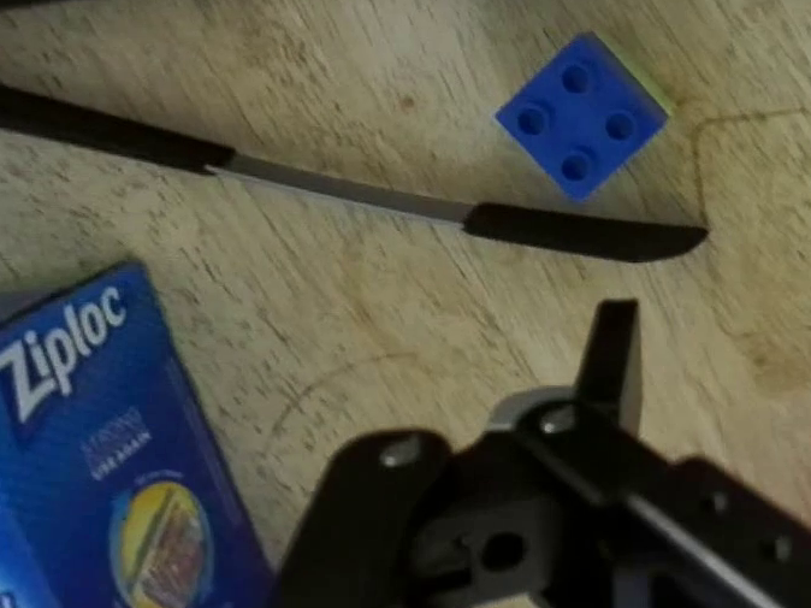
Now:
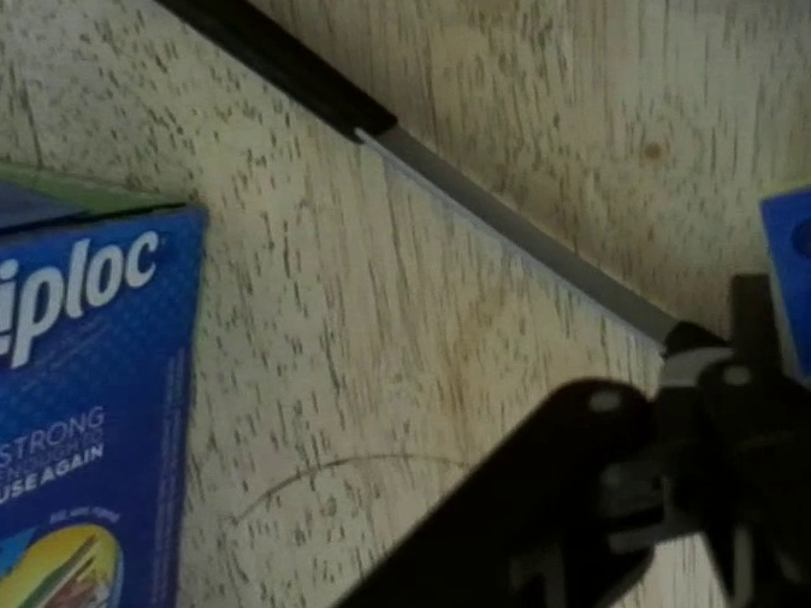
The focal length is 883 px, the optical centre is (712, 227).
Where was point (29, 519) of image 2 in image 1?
[123, 485]
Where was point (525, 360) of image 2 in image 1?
[393, 272]
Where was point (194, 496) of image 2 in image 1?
[229, 449]
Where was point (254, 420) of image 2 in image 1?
[242, 385]
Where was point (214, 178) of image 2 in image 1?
[136, 238]
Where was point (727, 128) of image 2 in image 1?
[448, 67]
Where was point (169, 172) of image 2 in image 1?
[104, 247]
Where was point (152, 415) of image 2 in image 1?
[171, 405]
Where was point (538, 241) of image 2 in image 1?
[363, 191]
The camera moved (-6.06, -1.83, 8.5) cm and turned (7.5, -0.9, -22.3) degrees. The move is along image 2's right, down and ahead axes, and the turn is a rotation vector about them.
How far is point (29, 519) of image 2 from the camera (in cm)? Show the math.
Match in image 1: (123, 485)
Lens distortion: small
Without the rotation = (123, 485) rotated by (-7.5, 0.9, 22.3) degrees = (49, 359)
Disparity in y = 359 - 519 = -160 px
Pixels from centre = 359 - 227 = 132 px
Depth = (focal length * move down - pixels from centre * move ahead) / disparity = (883 * (-1.83) - 132 * 8.5) / (-160) = (-1615.89 - 1122) / (-160) = -2737.89 / (-160) = 17.1 cm
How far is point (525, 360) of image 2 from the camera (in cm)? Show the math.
Match in image 1: (393, 272)
Lens distortion: small
Without the rotation = (393, 272) rotated by (-7.5, 0.9, 22.3) degrees = (391, 263)
Disparity in x = 391 - 525 = -134 px
Pixels from centre = 391 - 712 = -321 px
Depth = (focal length * move right - pixels from centre * move ahead) / disparity = (883 * (-6.06) - (-321) * 8.5) / (-134) = (-5350.98 - (-2728.5)) / (-134) = -2622.48 / (-134) = 19.6 cm
